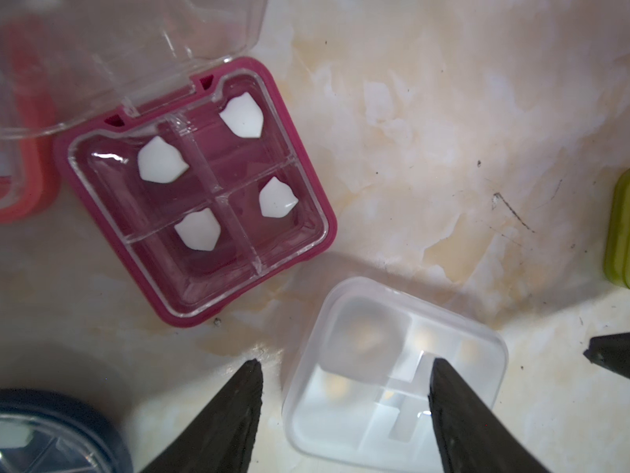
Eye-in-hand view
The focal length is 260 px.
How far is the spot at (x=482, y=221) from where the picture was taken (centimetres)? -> 12.7 cm
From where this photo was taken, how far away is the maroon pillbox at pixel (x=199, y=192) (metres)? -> 0.096 m
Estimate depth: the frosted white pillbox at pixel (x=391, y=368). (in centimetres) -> 10.8 cm
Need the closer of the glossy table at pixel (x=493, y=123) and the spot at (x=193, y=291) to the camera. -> the spot at (x=193, y=291)
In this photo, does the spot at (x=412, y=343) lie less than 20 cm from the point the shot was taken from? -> yes
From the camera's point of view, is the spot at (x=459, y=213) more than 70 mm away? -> yes
